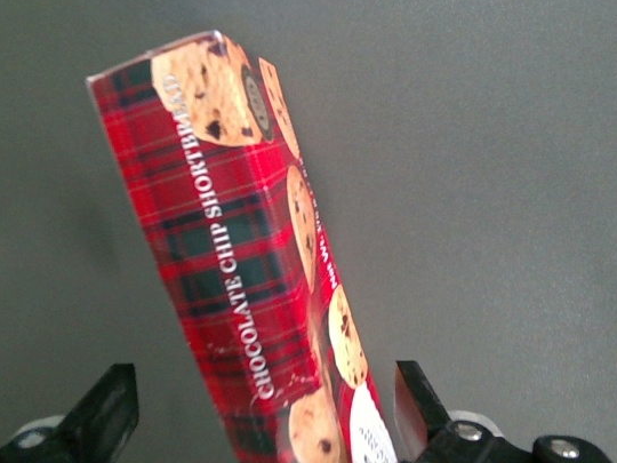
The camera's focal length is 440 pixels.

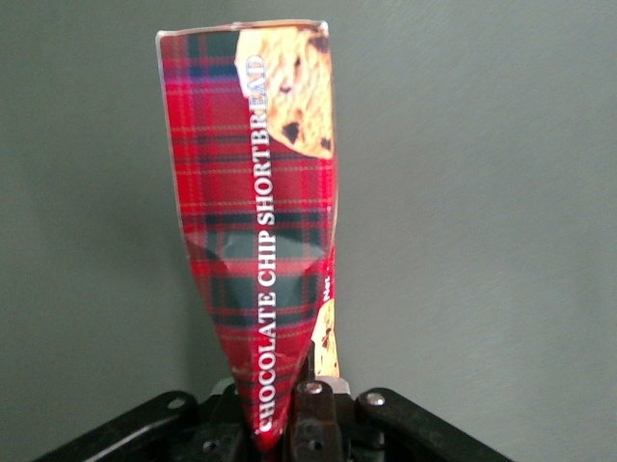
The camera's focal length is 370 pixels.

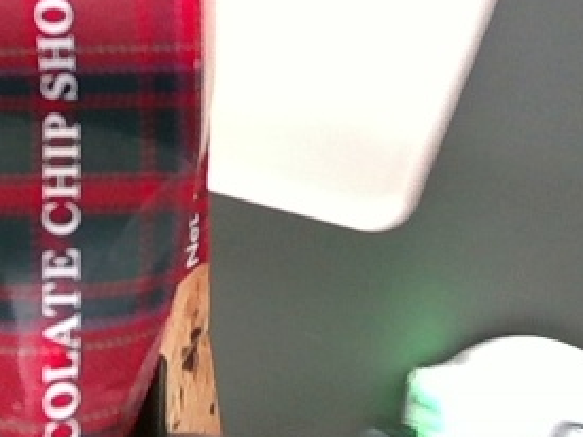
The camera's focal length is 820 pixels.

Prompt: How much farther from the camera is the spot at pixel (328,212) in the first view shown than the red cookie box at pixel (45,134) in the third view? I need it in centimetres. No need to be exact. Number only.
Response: 12

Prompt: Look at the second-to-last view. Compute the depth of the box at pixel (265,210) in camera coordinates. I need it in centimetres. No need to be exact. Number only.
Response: 9

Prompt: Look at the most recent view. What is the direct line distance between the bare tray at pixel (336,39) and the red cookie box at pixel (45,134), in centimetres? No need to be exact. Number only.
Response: 54

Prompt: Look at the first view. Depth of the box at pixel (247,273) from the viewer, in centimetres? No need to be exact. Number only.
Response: 12

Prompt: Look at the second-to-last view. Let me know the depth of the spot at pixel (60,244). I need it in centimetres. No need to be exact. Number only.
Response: 19

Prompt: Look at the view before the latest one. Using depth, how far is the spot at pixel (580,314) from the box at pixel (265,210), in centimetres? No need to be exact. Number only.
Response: 18

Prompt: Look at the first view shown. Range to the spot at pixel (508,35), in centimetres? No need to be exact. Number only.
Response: 18

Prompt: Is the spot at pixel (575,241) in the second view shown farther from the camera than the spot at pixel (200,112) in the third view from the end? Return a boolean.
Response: true

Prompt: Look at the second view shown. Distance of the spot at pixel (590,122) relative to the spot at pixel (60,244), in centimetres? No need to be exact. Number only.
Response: 26

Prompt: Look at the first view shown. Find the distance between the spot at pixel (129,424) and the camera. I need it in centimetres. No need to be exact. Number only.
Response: 14

